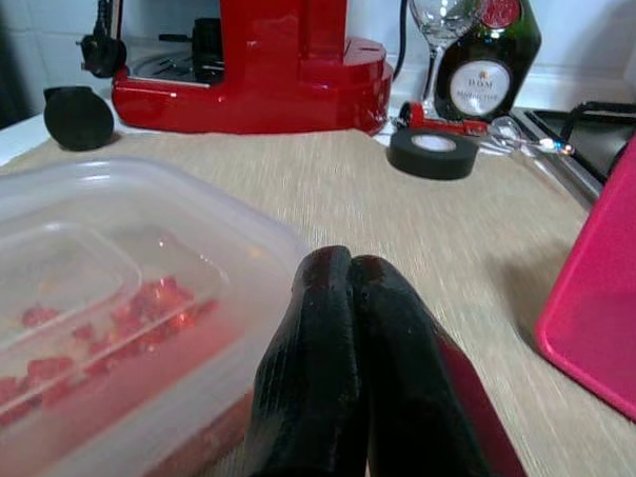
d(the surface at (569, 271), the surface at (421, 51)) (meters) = 0.36
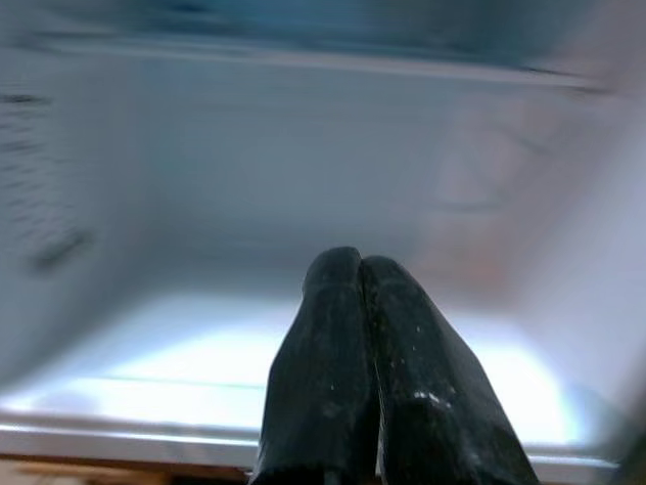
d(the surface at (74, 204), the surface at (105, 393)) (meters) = 0.14
